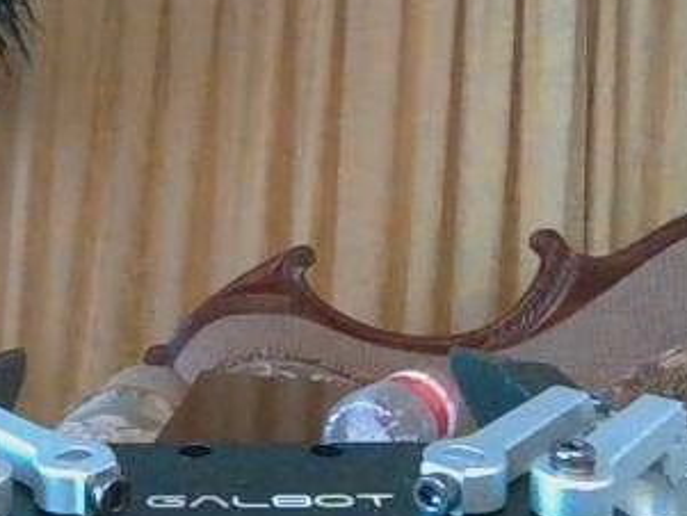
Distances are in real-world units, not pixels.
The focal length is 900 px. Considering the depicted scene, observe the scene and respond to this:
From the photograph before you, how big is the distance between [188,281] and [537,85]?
114.6 cm

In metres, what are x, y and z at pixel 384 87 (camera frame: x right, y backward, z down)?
(0.116, -2.623, -0.494)

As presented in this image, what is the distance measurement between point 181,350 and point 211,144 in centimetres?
77.7

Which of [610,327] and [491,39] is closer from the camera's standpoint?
[610,327]

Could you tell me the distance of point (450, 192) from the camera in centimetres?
269.2

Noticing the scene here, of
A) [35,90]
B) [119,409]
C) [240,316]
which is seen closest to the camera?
[119,409]

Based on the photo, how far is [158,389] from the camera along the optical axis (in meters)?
1.858

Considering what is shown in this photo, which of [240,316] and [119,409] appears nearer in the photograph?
[119,409]

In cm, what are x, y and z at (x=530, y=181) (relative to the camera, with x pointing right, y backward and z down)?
(51.7, -263.8, -22.2)

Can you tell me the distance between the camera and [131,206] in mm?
2628

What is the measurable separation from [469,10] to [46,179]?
52.65 inches

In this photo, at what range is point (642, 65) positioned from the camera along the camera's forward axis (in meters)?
2.685

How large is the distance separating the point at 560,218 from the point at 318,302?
85.0cm

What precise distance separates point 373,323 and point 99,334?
80.7 centimetres

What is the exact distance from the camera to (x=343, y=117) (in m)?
2.639

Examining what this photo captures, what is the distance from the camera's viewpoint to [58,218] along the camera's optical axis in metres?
2.606

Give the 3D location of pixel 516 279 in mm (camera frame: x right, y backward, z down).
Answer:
(474, -2646, 53)

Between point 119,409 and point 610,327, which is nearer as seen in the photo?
point 119,409

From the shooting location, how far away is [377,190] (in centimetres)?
263.6

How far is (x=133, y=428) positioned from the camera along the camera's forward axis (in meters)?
1.512

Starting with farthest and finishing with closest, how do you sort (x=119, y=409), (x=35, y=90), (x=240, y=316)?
(x=35, y=90)
(x=240, y=316)
(x=119, y=409)

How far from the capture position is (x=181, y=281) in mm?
2636

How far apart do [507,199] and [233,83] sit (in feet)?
2.794
